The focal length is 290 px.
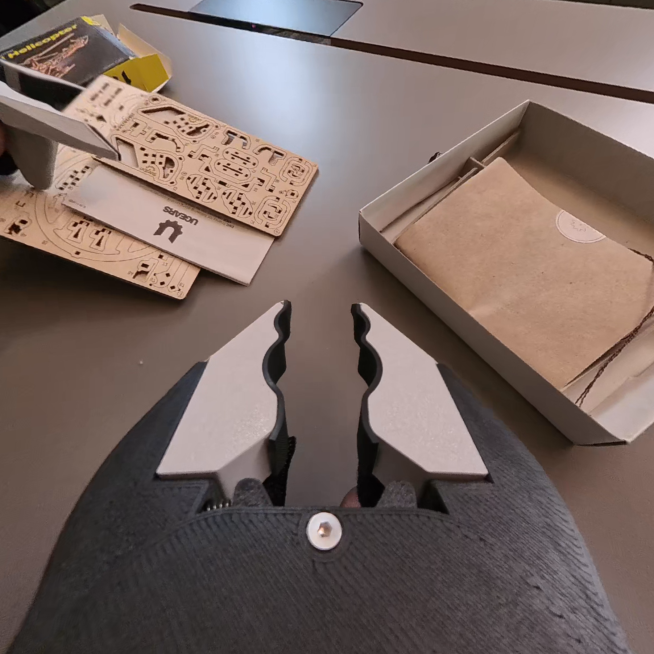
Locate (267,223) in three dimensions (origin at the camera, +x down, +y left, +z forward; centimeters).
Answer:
(-8.4, 5.0, 23.8)

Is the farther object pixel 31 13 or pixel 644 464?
pixel 31 13

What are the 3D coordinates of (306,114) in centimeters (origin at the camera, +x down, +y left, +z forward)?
(-22.3, 2.3, 31.0)

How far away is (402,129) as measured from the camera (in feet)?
0.94

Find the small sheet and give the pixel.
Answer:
[222,171]

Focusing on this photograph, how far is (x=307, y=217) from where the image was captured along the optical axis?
0.25 m

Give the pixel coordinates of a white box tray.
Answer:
[448,307]

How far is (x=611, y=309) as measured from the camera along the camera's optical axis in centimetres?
16.6

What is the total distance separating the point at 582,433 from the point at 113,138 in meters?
0.39

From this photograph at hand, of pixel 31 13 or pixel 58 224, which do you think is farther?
pixel 31 13

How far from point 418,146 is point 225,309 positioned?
229mm

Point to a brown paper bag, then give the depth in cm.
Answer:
(524,265), 18.5 cm

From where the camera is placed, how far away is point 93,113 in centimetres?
25.3

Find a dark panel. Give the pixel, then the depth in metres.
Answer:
(278, 13), 0.419 metres

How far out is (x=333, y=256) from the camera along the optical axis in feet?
0.75

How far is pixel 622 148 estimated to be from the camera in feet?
0.66

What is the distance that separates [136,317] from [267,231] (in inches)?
4.75

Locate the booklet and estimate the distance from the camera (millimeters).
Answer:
(173, 224), 235 millimeters

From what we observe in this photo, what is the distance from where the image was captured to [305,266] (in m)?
0.23

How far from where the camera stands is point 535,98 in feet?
0.94

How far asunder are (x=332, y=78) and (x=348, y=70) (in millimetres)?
21

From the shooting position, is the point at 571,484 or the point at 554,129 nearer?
the point at 571,484
